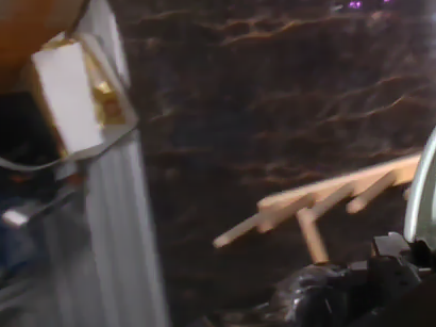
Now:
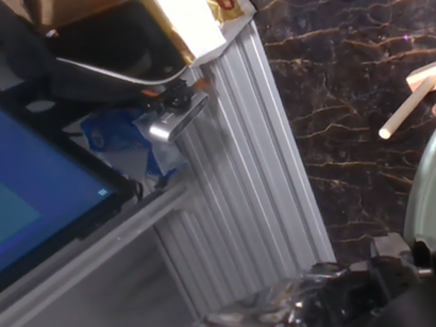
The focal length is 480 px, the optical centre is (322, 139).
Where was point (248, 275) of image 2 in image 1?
out of view
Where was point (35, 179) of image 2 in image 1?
out of view
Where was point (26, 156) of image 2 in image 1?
out of view
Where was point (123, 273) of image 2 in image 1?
out of view
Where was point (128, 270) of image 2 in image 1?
out of view
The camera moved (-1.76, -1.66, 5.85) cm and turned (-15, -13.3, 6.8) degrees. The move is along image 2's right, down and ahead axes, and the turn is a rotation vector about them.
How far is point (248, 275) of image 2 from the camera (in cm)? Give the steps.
Match in image 1: out of view, so can't triangulate
Depth by eye ≈ 77.7 cm
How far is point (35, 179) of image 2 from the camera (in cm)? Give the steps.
Match in image 1: out of view, so can't triangulate
Depth by eye ≈ 45.4 cm
